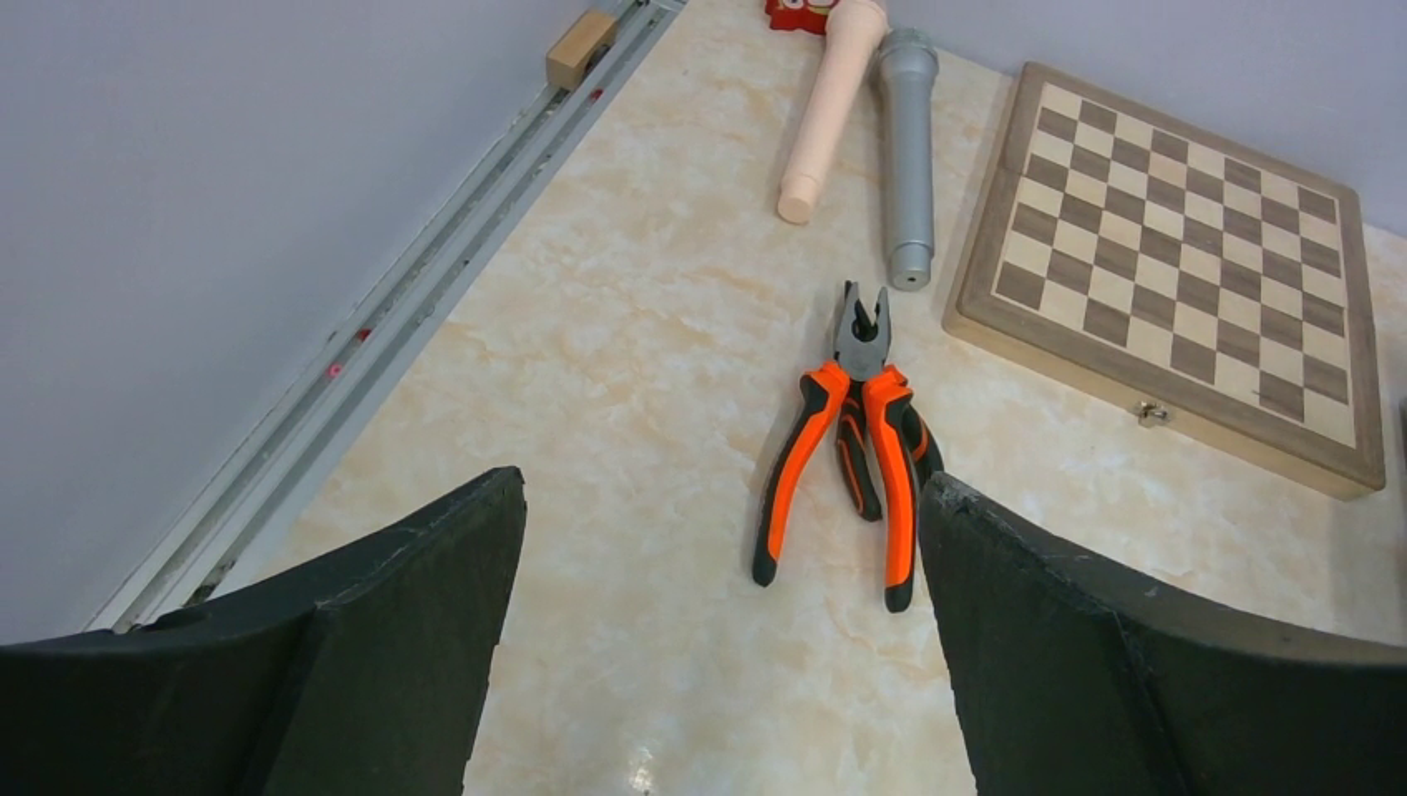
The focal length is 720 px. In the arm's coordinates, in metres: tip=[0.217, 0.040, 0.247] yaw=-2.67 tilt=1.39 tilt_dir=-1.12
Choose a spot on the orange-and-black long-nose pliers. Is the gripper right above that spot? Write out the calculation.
Orange-and-black long-nose pliers: pixel (856, 390)
Going straight down, the gripper lands at: (641, 671)
Offset right in the image: about 0.113 m
Offset up in the image: about 0.151 m
Image right, in the arm's axes = (cos(yaw), sin(yaw)) = (cos(-2.67), sin(-2.67)) = (-0.891, -0.454)
Image up, in the arm's axes = (-sin(yaw), cos(yaw)) = (0.454, -0.891)
Move = offset right * image right + offset up * image up = 0.113 * (-0.891, -0.454) + 0.151 * (0.454, -0.891) = (-0.032, -0.186) m
Target = tip + move = (0.217, 0.040) + (-0.032, -0.186) = (0.185, -0.146) m
Length of the move = sqrt((-0.032)^2 + (-0.186)^2) = 0.189 m
Lined up (within 0.02 m)? 0.189 >= 0.02, so no
